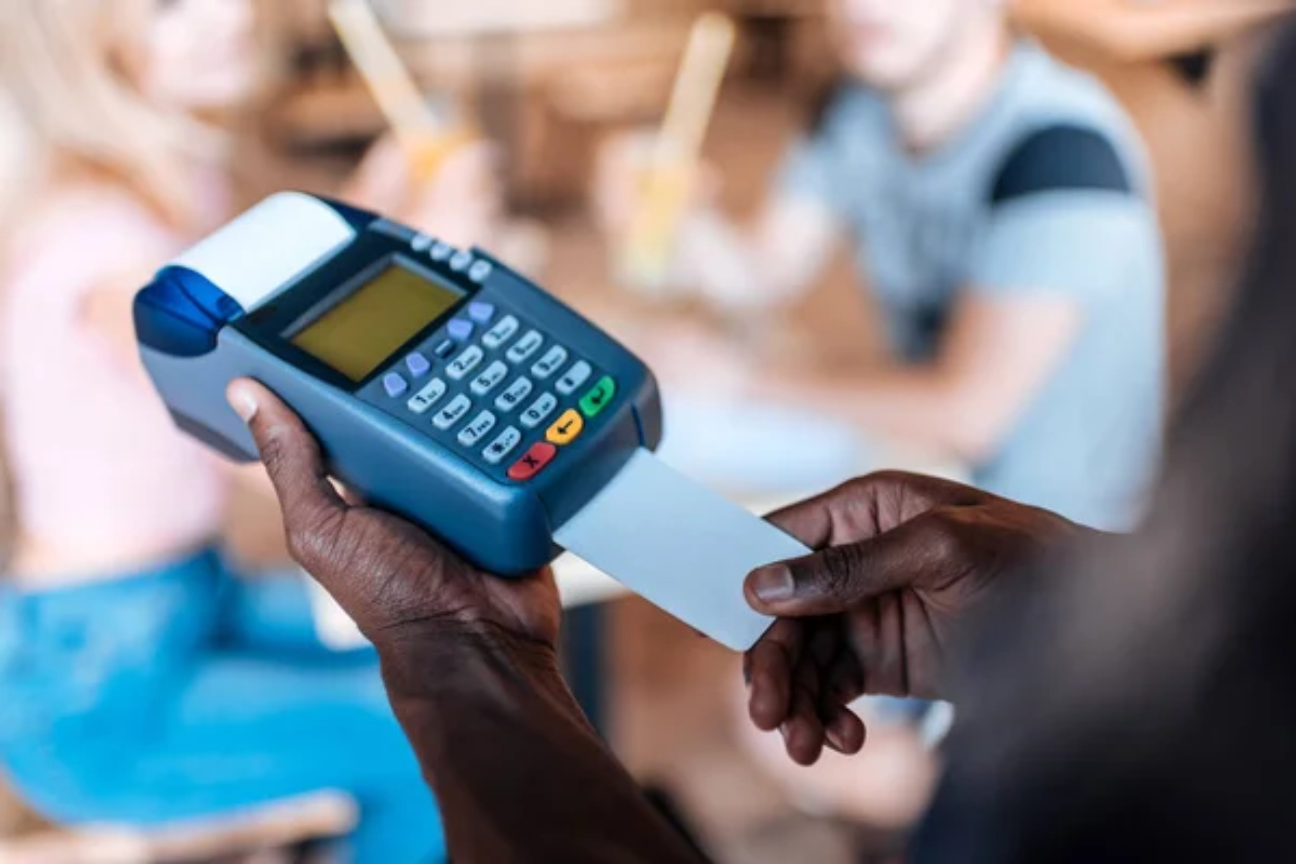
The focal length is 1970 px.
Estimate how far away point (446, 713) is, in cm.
71.3
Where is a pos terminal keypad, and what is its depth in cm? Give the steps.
Pixel: (497, 392)
Opposite edges: (381, 372), (601, 411)
Apparent size = √((601 - 381)² + (411 - 372)²) = 223 px
True size ≈ 8.8 cm
Distance = focal length · true size / apparent size = 1970 · 8.8 / 223 = 77.7 cm
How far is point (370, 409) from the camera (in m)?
0.746
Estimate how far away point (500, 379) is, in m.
0.778
